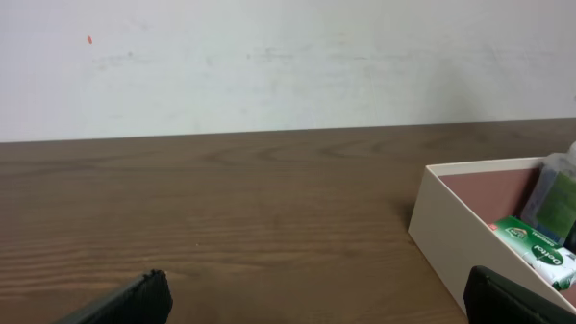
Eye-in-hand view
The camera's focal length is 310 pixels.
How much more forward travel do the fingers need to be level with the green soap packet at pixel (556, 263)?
Roughly 15.1 cm.
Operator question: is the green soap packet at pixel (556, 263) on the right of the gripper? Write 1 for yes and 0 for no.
1
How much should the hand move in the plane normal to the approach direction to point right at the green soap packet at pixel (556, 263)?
22.9 cm to the right / 13.0 cm down.
